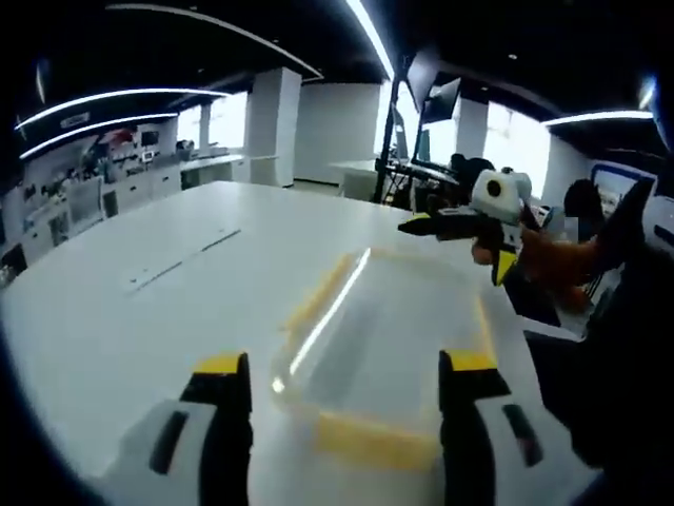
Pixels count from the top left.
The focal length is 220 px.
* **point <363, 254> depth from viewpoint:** 41.7 cm
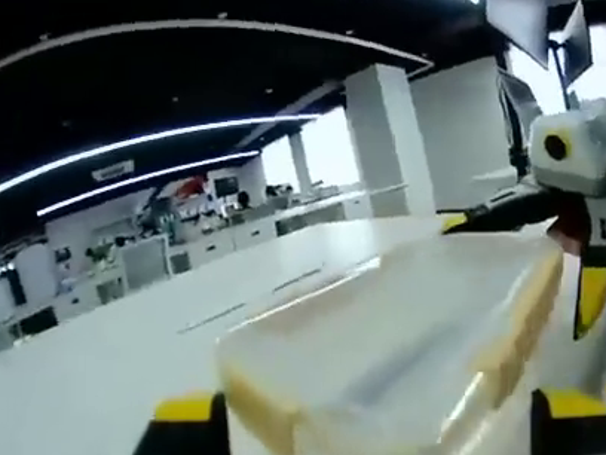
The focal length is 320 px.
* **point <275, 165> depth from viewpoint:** 628.5 cm
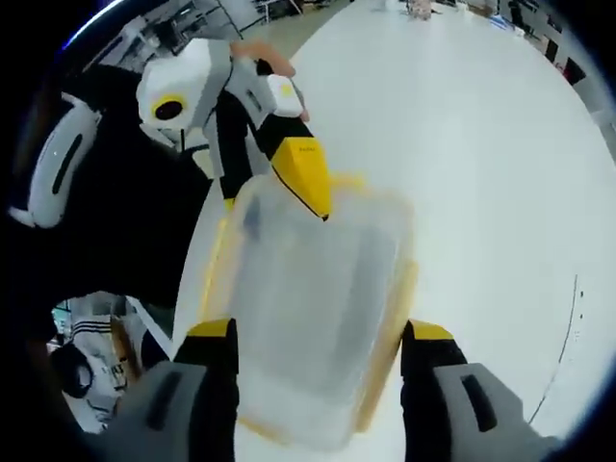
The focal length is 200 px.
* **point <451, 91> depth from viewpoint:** 21.6 cm
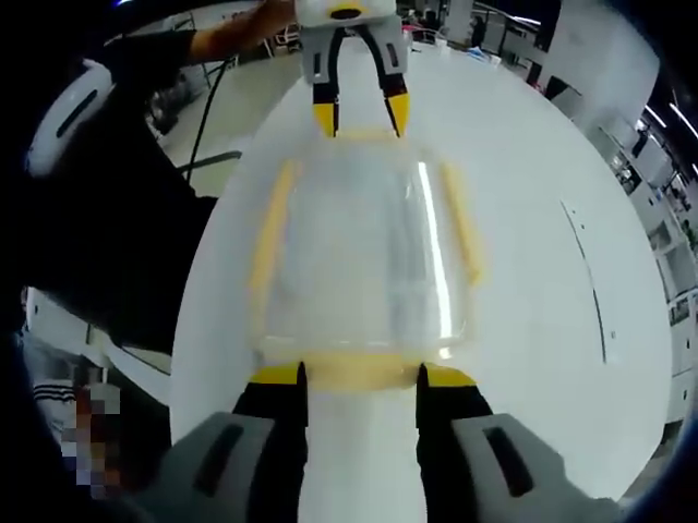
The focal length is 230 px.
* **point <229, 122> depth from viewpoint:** 143.3 cm
